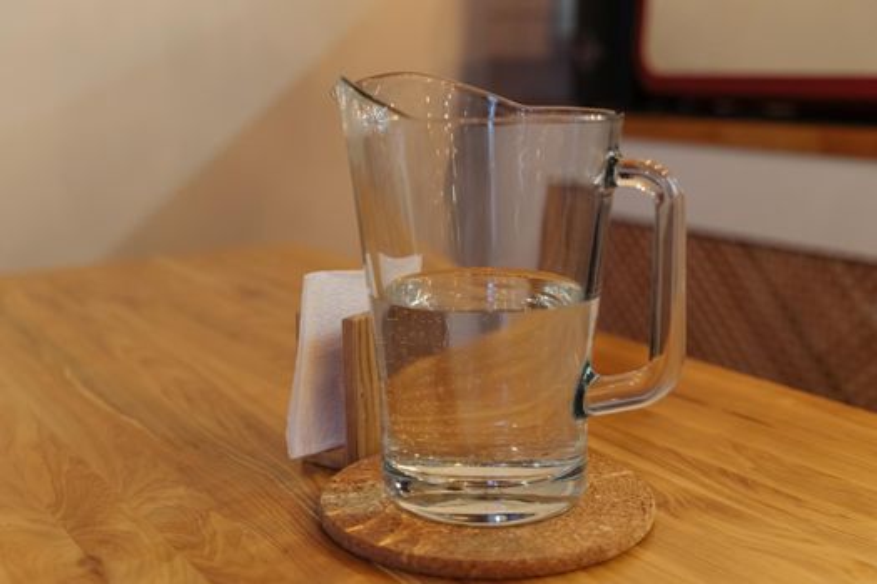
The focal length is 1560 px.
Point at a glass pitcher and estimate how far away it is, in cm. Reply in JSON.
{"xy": [498, 291], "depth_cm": 79.3}
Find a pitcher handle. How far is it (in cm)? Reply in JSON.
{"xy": [660, 299], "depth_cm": 82.8}
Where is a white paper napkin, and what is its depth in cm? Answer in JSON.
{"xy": [321, 361], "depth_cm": 89.6}
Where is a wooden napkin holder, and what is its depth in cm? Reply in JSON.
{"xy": [356, 396], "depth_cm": 87.2}
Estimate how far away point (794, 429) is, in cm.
95.9
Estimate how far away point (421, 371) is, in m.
0.794
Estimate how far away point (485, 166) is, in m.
0.788
